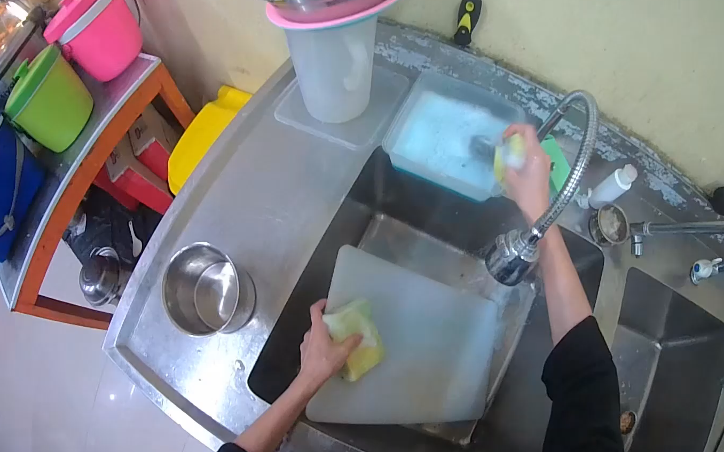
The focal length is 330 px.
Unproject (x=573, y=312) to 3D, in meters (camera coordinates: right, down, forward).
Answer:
(0.251, 0.106, 0.326)

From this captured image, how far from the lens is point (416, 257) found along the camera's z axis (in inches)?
30.71

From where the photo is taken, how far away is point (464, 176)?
496 millimetres

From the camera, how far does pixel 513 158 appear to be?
381 mm

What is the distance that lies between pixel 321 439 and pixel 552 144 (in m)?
0.61

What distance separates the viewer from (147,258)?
0.46 meters

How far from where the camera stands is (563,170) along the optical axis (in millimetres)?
501

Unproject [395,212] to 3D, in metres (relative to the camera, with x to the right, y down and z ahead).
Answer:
(0.079, -0.033, 0.779)

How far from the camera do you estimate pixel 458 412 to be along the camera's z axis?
0.60 m

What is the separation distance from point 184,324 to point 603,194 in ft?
2.42

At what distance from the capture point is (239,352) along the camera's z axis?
43.4cm

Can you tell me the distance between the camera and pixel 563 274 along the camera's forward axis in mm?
342

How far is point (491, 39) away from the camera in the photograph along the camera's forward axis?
451mm

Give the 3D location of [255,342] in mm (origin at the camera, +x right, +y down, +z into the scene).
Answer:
(-158, 169, 442)
